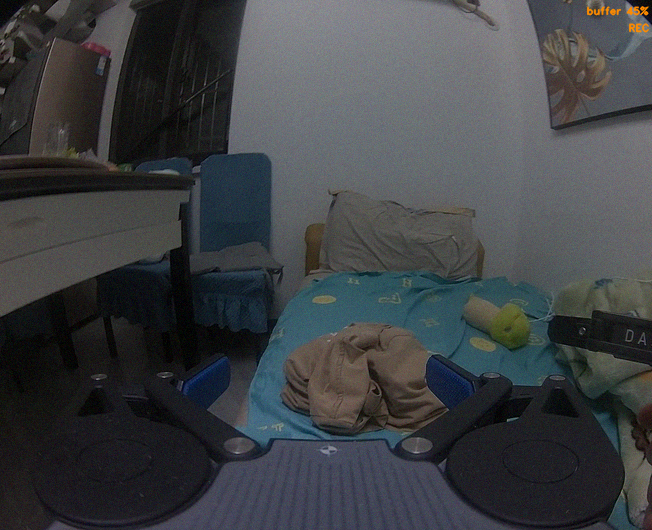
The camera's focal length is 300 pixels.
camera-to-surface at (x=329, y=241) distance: 130 centimetres
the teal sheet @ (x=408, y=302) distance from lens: 90 centimetres
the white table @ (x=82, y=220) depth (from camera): 40 centimetres
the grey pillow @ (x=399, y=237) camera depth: 125 centimetres
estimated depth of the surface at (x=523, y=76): 113 centimetres
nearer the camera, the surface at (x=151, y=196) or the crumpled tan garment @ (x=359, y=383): the crumpled tan garment @ (x=359, y=383)
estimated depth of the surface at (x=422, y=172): 139 centimetres
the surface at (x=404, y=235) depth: 125 centimetres
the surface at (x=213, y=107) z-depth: 143 centimetres
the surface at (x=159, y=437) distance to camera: 5 centimetres
